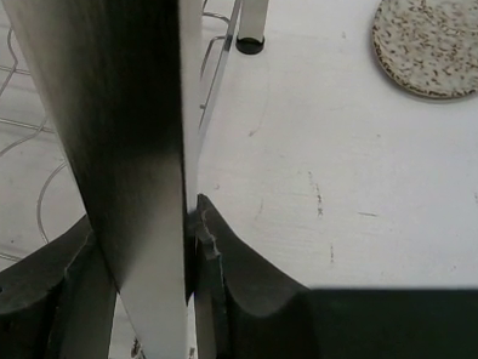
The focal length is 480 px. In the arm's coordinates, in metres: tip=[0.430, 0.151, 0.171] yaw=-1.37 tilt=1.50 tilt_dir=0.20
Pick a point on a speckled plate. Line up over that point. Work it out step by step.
Speckled plate: pixel (451, 26)
Going straight down, the gripper lands at: (176, 335)
Offset right in the picture ≈ 0.231 m
Offset up in the picture ≈ 0.247 m
Picture right, in the arm's axes = (cos(yaw), sin(yaw)) = (cos(-1.37), sin(-1.37)) = (0.199, -0.980)
Picture up, in the arm's axes = (-sin(yaw), cos(yaw)) = (0.980, 0.199)
Move = offset right · picture right + offset up · picture up = 0.231 · (0.199, -0.980) + 0.247 · (0.980, 0.199) = (0.288, -0.177) m
Goal = tip + move = (0.430, 0.151) + (0.288, -0.177) = (0.718, -0.026) m
Distance to move = √(0.288² + (-0.177)²) = 0.338 m
Already lined up (within 0.02 m)? 0.338 ≥ 0.02, so no
